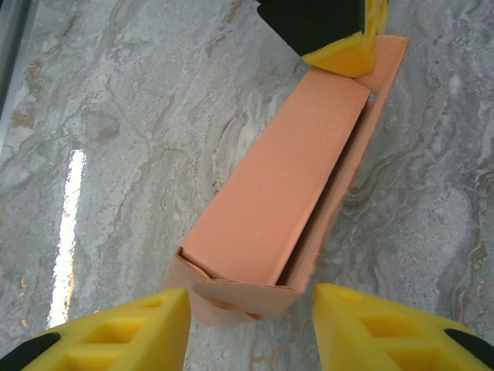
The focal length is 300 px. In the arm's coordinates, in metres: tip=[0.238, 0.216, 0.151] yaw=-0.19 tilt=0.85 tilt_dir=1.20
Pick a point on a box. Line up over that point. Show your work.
Box: pixel (282, 187)
Spot straight below the gripper: (214, 307)
Gap right in the image ≈ 0.021 m
Gap up in the image ≈ 0.050 m
Image right, in the arm's axes = (cos(yaw), sin(yaw)) = (cos(-0.19), sin(-0.19)) = (0.982, -0.189)
Image up, in the arm's axes = (-sin(yaw), cos(yaw)) = (0.189, 0.982)
Move = gap right × image right + gap up × image up = 0.021 × (0.982, -0.189) + 0.050 × (0.189, 0.982) = (0.030, 0.045) m
Goal = tip + move = (0.238, 0.216) + (0.030, 0.045) = (0.268, 0.261) m
Distance to move = √(0.030² + 0.045²) = 0.054 m
Already lined up (within 0.02 m)? 0.054 ≥ 0.02, so no
